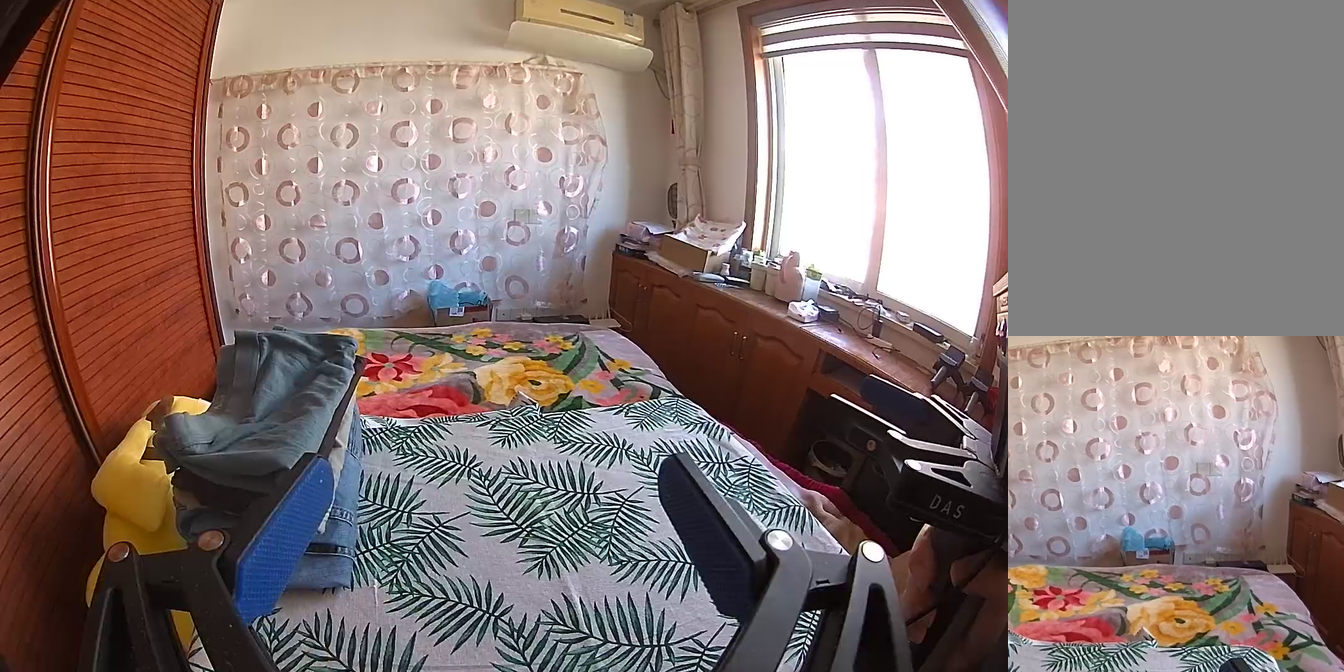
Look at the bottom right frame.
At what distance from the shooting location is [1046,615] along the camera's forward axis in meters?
1.019

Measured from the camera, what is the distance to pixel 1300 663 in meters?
0.856

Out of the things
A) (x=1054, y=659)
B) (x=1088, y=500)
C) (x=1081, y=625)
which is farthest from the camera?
(x=1088, y=500)

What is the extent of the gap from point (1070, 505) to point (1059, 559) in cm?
35.9

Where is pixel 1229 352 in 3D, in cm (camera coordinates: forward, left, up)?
(205.0, -37.5, 95.5)

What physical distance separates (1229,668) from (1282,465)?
2193mm

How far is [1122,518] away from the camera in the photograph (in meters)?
2.127

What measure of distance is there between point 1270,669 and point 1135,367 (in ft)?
6.305

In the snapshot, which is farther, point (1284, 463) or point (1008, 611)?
point (1284, 463)

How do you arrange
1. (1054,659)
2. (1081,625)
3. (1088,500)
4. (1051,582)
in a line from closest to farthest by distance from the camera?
(1054,659) < (1081,625) < (1051,582) < (1088,500)

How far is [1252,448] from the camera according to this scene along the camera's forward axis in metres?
2.127

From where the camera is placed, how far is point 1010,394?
196.7 cm

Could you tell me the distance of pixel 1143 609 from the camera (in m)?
1.103

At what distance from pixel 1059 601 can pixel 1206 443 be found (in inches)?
52.86

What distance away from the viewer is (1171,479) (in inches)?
83.68

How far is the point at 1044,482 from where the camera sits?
2.059 metres

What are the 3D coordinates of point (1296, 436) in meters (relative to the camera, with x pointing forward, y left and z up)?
(2.156, -0.789, 0.453)

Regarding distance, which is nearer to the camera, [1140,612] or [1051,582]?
[1140,612]

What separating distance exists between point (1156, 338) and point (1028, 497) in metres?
1.288

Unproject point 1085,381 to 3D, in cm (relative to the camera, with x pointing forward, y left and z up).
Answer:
(201.0, 50.7, 76.7)

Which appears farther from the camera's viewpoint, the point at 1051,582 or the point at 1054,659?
the point at 1051,582

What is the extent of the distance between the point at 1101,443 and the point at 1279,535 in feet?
4.115

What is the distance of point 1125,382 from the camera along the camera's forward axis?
2.032 metres
